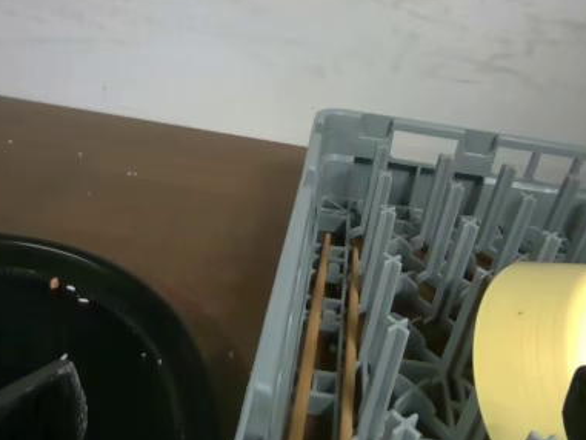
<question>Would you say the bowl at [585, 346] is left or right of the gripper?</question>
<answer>right</answer>
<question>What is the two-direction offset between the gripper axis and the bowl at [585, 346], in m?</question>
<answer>right: 0.115 m, down: 0.072 m</answer>
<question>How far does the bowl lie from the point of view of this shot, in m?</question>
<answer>0.213 m</answer>
